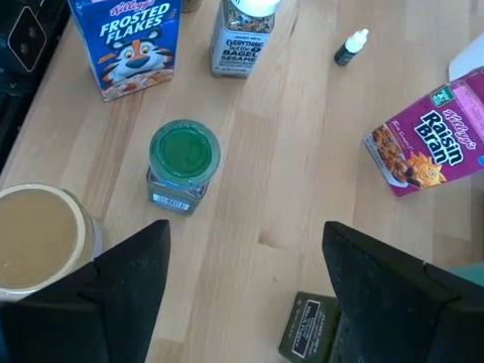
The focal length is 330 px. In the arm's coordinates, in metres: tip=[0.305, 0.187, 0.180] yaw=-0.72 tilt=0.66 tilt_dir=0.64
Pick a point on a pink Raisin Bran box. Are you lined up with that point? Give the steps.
Pink Raisin Bran box: at (459, 131)
Where the gripper would land, going straight down: (197, 261)
Error right in the picture ≈ 0.191 m
Error up in the picture ≈ 0.093 m
Picture right, in the arm's axes = (cos(yaw), sin(yaw)) = (cos(-0.72), sin(-0.72)) = (0.752, -0.659)
Picture up, in the arm's axes = (-sin(yaw), cos(yaw)) = (0.659, 0.752)
Move = error right * picture right + error up * picture up = 0.191 * (0.752, -0.659) + 0.093 * (0.659, 0.752) = (0.205, -0.056) m
Target = tip + move = (0.305, 0.187) + (0.205, -0.056) = (0.510, 0.131) m
Length of the move = sqrt(0.205^2 + (-0.056)^2) = 0.213 m
Lined up (within 0.02 m)? 0.213 >= 0.02, so no
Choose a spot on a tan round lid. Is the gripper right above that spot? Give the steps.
Tan round lid: at (24, 242)
Where the gripper would land, going straight down: (197, 261)
Error right in the picture ≈ -0.102 m
Error up in the picture ≈ 0.004 m
Picture right, in the arm's axes = (cos(yaw), sin(yaw)) = (cos(-0.72), sin(-0.72)) = (0.752, -0.659)
Picture up, in the arm's axes = (-sin(yaw), cos(yaw)) = (0.659, 0.752)
Move = error right * picture right + error up * picture up = -0.102 * (0.752, -0.659) + 0.004 * (0.659, 0.752) = (-0.074, 0.070) m
Target = tip + move = (0.305, 0.187) + (-0.074, 0.070) = (0.231, 0.257) m
Length of the move = sqrt((-0.074)^2 + 0.070^2) = 0.102 m
Lined up (within 0.02 m)? 0.102 >= 0.02, so no
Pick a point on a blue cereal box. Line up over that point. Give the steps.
Blue cereal box: at (127, 28)
Where the gripper would land, going straight down: (197, 261)
Error right in the picture ≈ -0.062 m
Error up in the picture ≈ 0.161 m
Picture right, in the arm's axes = (cos(yaw), sin(yaw)) = (cos(-0.72), sin(-0.72)) = (0.752, -0.659)
Picture up, in the arm's axes = (-sin(yaw), cos(yaw)) = (0.659, 0.752)
Move = error right * picture right + error up * picture up = -0.062 * (0.752, -0.659) + 0.161 * (0.659, 0.752) = (0.059, 0.162) m
Target = tip + move = (0.305, 0.187) + (0.059, 0.162) = (0.364, 0.349) m
Length of the move = sqrt(0.059^2 + 0.162^2) = 0.172 m
Lined up before moving (within 0.02 m)? 0.172 >= 0.02, so no
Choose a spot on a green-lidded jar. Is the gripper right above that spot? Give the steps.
Green-lidded jar: at (184, 147)
Where the gripper would land, going straight down: (197, 261)
Error right in the picture ≈ -0.019 m
Error up in the picture ≈ 0.064 m
Picture right, in the arm's axes = (cos(yaw), sin(yaw)) = (cos(-0.72), sin(-0.72)) = (0.752, -0.659)
Picture up, in the arm's axes = (-sin(yaw), cos(yaw)) = (0.659, 0.752)
Move = error right * picture right + error up * picture up = -0.019 * (0.752, -0.659) + 0.064 * (0.659, 0.752) = (0.028, 0.061) m
Target = tip + move = (0.305, 0.187) + (0.028, 0.061) = (0.333, 0.248) m
Length of the move = sqrt(0.028^2 + 0.061^2) = 0.067 m
Lined up (within 0.02 m)? 0.067 >= 0.02, so no
